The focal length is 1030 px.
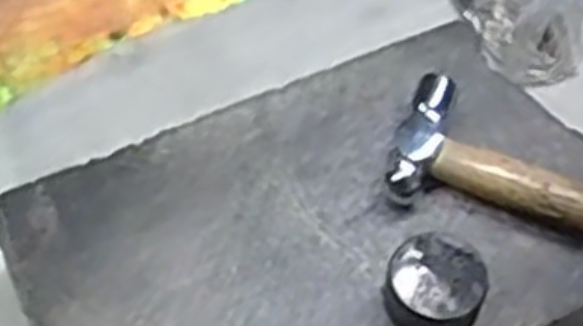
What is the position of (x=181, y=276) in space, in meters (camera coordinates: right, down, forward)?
(-0.043, 0.045, 0.405)

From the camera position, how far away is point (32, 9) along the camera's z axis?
56.0cm

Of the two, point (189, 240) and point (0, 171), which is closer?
point (189, 240)

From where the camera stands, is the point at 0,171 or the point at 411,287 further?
the point at 0,171

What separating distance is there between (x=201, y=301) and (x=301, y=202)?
60 mm

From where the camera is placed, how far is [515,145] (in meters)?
0.45

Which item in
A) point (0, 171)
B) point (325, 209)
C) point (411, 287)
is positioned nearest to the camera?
point (411, 287)

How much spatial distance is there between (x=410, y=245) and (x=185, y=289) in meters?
0.09

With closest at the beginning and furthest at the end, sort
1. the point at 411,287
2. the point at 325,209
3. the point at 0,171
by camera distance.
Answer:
the point at 411,287, the point at 325,209, the point at 0,171

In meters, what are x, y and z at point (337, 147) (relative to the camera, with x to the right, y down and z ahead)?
(0.020, -0.007, 0.442)

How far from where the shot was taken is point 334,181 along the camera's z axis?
433 mm

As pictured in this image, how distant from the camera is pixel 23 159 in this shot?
50.3cm

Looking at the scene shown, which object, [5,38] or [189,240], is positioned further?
[5,38]

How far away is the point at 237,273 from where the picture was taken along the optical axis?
0.41 metres

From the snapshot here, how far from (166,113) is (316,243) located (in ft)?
0.45

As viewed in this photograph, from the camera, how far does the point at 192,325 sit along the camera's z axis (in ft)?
1.29

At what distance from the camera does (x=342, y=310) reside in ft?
1.31

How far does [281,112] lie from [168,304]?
4.10 inches

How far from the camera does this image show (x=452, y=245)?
0.39 metres

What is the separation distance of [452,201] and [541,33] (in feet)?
0.53

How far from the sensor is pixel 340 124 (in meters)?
0.45

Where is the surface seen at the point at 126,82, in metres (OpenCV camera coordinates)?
(-0.084, -0.041, 0.526)
